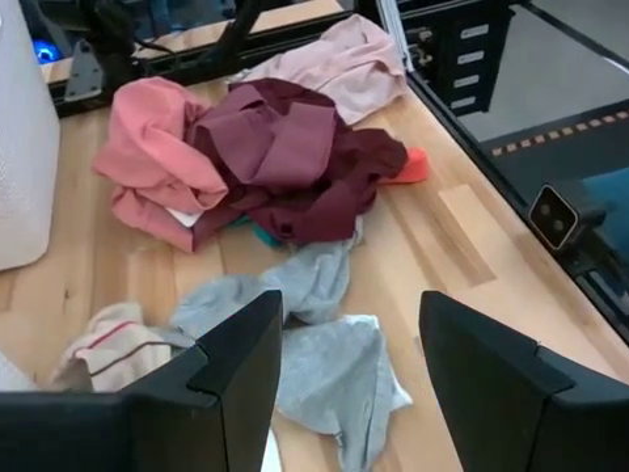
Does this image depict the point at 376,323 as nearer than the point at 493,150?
Yes

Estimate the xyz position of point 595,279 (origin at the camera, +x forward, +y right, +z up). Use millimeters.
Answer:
(335, 224, -35)

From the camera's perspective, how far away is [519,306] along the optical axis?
33.1 cm

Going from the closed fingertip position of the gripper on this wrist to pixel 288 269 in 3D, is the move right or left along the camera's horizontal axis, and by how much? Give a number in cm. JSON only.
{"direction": "left", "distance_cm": 3.0}

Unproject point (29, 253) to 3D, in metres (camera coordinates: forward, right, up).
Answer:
(0.404, -0.274, -0.017)

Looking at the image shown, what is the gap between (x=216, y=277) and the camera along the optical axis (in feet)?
1.252

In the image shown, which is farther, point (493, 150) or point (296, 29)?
point (493, 150)

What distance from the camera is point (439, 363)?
92 millimetres

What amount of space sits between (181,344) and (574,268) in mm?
318

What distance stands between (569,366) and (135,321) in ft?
1.044

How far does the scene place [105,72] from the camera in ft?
1.891

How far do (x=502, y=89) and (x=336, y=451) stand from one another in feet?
6.456

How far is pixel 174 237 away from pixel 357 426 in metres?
0.232

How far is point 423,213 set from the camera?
404 mm

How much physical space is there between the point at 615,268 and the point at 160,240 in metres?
0.390

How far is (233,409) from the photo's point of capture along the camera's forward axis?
6.5cm

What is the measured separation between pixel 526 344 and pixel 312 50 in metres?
0.504

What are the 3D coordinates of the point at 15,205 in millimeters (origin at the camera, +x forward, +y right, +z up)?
(365, -260, 27)

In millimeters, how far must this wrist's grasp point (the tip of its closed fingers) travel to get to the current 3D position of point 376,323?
211

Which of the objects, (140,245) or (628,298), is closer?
(628,298)

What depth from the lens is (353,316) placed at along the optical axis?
315 mm

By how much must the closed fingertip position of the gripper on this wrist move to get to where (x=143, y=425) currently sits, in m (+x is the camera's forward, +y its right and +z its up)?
(-0.071, -0.026, 0.003)

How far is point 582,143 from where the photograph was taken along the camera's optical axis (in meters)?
1.591

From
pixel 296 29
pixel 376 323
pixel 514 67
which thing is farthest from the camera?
pixel 514 67

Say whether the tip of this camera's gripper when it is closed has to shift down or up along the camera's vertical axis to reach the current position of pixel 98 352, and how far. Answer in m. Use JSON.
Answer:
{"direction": "down", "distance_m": 0.059}

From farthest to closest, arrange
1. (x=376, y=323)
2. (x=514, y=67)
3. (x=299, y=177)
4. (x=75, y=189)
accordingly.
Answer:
(x=514, y=67), (x=75, y=189), (x=299, y=177), (x=376, y=323)

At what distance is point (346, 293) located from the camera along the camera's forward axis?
35.7cm
